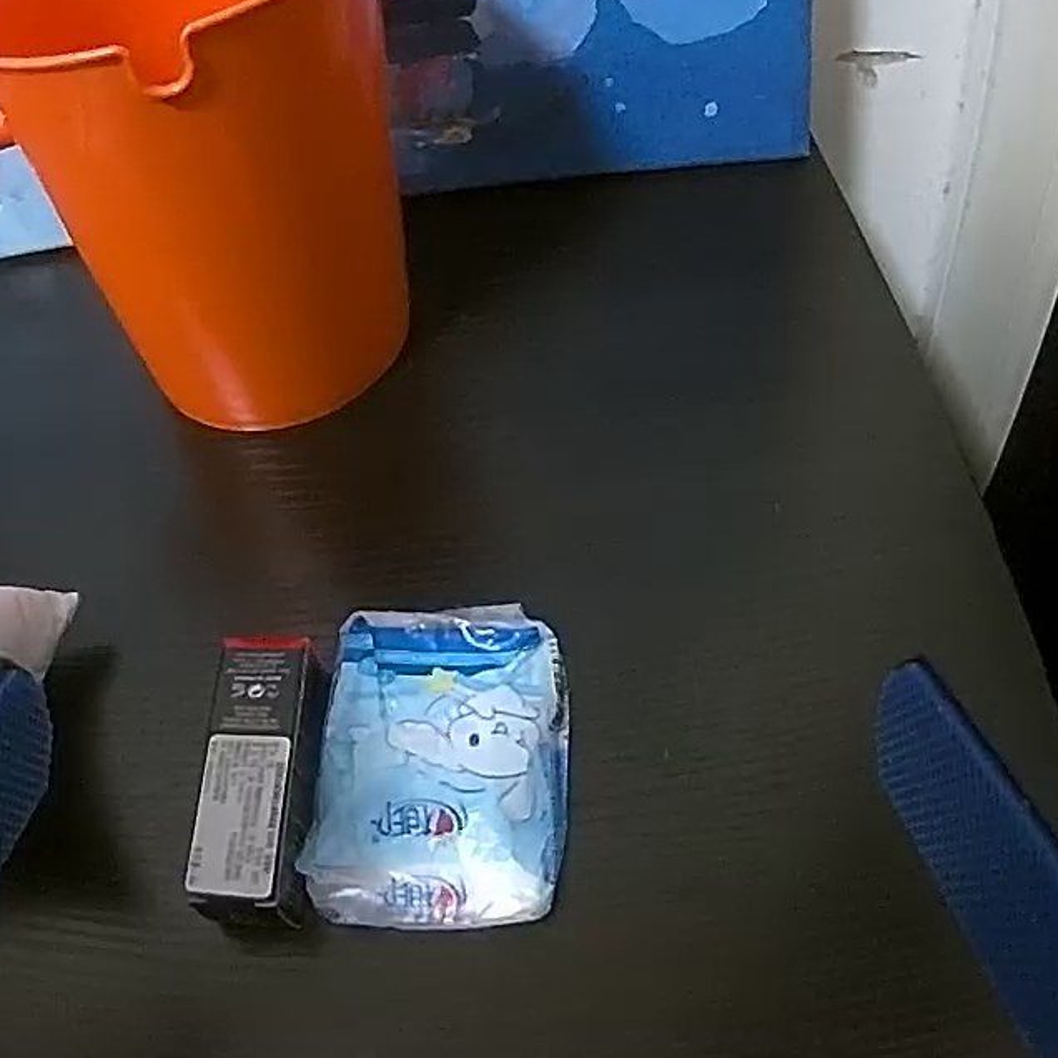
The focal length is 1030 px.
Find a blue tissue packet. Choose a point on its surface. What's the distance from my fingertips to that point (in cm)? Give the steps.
Where the fingertips would meet: pixel (475, 668), depth ≈ 12.9 cm
Blue tissue packet: pixel (443, 759), depth ≈ 22.3 cm
Ahead = object depth − fingertip depth = 22.3 − 12.9 = 9.4 cm
Right of the fingertips ≈ -0.7 cm
Down from the fingertips ≈ 4.9 cm
Straight-line distance = √(ahead² + right² + down²) = √(9.4² + (-0.7)² + 4.9²) = 10.6 cm
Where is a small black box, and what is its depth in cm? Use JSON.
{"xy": [258, 774], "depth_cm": 21.9}
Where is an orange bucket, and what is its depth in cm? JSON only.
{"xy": [193, 98], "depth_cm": 22.5}
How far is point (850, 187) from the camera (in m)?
0.460
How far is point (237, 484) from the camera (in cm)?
30.9
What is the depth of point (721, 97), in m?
0.369
